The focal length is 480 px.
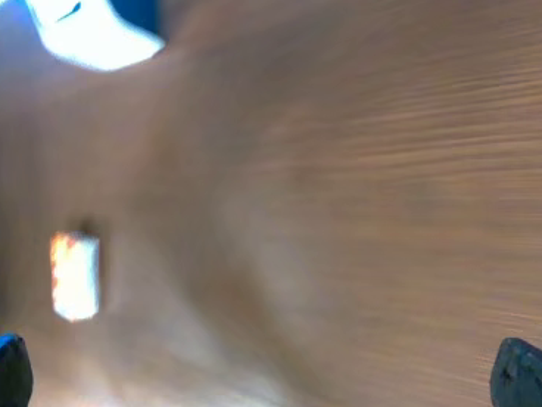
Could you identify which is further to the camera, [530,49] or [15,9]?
[15,9]

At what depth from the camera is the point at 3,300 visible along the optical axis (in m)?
0.67

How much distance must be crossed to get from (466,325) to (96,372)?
0.40 meters

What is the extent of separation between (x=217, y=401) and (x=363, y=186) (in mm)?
211

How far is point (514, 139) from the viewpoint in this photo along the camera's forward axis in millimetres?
221

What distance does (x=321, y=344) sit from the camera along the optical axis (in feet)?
0.99

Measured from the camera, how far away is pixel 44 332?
581 mm

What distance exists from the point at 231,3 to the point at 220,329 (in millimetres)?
240

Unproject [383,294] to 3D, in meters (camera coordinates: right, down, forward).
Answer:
(0.063, 0.051, 0.271)

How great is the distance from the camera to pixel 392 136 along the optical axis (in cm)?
26.2

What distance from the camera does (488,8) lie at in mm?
225

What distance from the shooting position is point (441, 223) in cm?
24.7

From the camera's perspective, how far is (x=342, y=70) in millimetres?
280

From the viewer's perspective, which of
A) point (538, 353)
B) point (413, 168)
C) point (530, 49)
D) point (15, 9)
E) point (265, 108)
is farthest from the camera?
point (15, 9)

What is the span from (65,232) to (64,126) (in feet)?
0.39

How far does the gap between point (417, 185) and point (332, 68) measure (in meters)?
0.09

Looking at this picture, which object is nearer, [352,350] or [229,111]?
[352,350]

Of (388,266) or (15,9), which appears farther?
(15,9)

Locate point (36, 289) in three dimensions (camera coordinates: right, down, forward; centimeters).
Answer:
(-29.4, 10.8, 59.1)

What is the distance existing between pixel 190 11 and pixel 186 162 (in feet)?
0.39

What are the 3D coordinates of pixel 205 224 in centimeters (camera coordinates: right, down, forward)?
(-5.1, 1.6, 36.9)

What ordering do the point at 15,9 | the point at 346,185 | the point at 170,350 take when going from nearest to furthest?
1. the point at 346,185
2. the point at 170,350
3. the point at 15,9

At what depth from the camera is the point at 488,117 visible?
22.8cm
